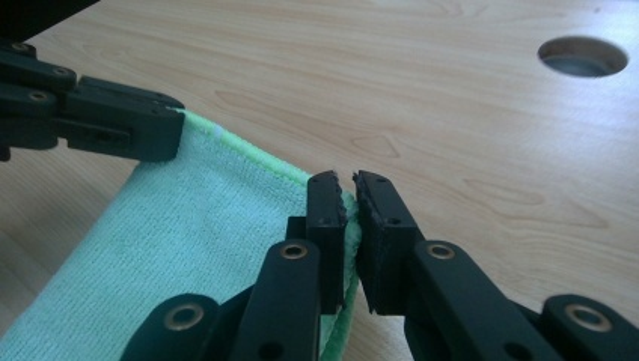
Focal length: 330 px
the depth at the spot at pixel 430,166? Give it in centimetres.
18.1
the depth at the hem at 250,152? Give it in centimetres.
11.1
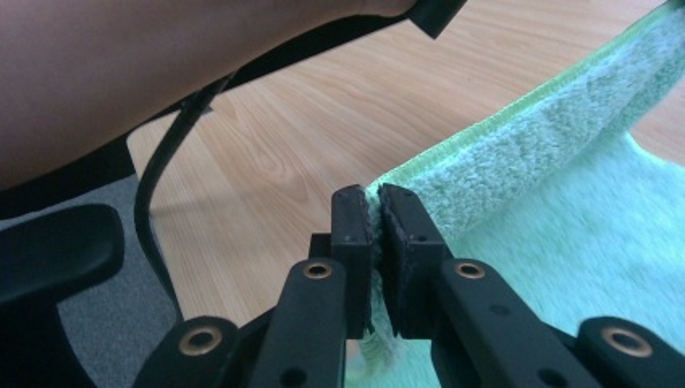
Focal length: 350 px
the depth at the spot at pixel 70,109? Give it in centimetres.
16.5
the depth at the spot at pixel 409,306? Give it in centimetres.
7.8
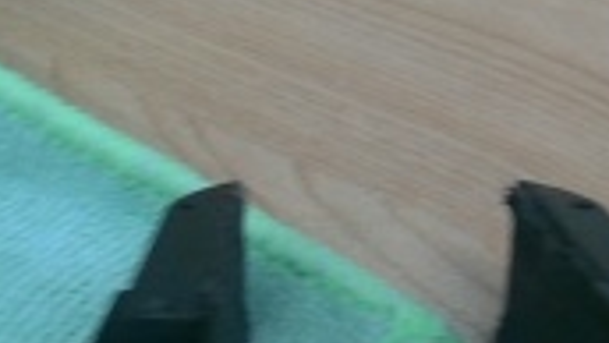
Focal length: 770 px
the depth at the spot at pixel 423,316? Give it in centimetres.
8.8
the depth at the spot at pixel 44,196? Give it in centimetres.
10.2
